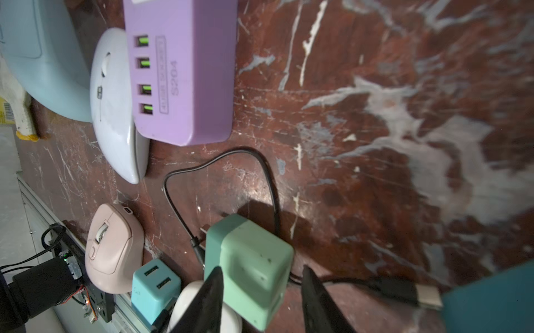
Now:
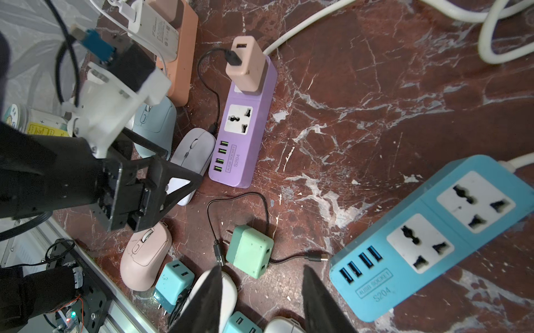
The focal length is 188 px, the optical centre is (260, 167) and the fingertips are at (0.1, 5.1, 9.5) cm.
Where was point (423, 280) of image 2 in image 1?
out of view
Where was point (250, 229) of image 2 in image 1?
[240, 230]
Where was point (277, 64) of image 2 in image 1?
out of view
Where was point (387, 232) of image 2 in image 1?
out of view
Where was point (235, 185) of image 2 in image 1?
[187, 143]
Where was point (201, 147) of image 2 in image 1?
[119, 69]
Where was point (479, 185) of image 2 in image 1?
out of view
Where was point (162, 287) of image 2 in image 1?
[137, 302]
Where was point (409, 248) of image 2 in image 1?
out of view
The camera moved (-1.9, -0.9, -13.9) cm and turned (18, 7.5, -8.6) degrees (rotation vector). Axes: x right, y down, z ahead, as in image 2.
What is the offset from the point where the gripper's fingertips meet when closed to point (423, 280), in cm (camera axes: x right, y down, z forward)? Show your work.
In image 1: out of view, so can't triangulate
Depth ≈ 15.2 cm
Right of the camera ≈ 13.2 cm
Down from the camera ≈ 8.6 cm
Offset = (right, down, depth) − fingertips = (13.2, 8.6, 15.2) − (0.1, 5.1, 9.5) = (13.1, 3.5, 5.7) cm
Between the fingers? no
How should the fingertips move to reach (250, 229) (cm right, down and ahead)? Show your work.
In image 1: (240, 230)
Lens distortion: small
Without the rotation = (240, 230) rotated by (-18, -7.5, 8.6) degrees = (192, 302)
Shift in y = 302 − 229 = 73 px
Pixels from centre = 302 − 167 = 135 px
Depth = (focal length × move down − pixels from centre × move ahead) ÷ shift = (188 × (-0.9) − 135 × (-13.9)) ÷ 73 = (-169.2 − (-1876.5)) ÷ 73 = 1707.3 ÷ 73 = 23.4 cm
Right of the camera ≈ -1.2 cm
Down from the camera ≈ 7.2 cm
Offset = (right, down, depth) − fingertips = (-1.2, 7.2, 23.4) − (0.1, 5.1, 9.5) = (-1.3, 2.1, 13.9) cm
Between the fingers? no
